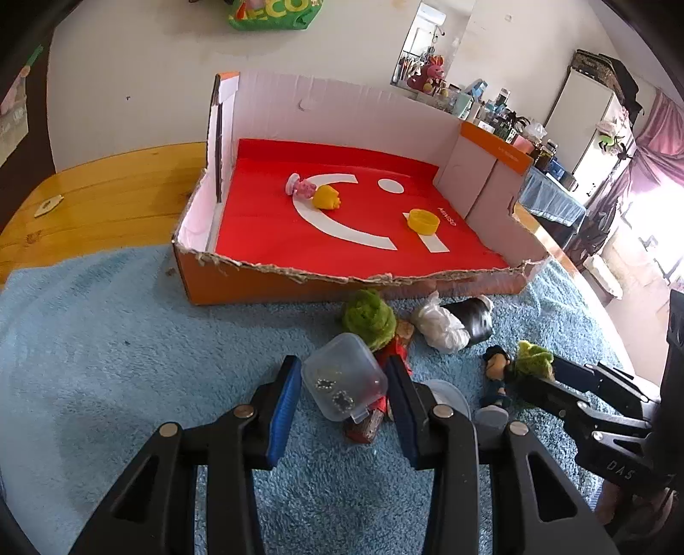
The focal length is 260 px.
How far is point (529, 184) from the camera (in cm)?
79.7
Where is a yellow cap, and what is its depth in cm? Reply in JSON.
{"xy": [423, 221], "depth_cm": 23.9}
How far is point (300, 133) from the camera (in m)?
0.25
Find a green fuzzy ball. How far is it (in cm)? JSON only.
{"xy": [369, 316], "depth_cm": 12.3}
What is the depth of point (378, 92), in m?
0.23
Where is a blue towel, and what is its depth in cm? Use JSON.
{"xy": [128, 363], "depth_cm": 10.2}
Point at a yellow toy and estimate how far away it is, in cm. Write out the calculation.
Pixel: (327, 197)
Endpoints: (312, 197), (339, 197)
Size in pixels = 339 - 312 = 27 px
Physical size ≈ 2.3 cm
Depth = focal length × physical size / size in pixels = 260 × 2.3 / 27 = 22.1 cm
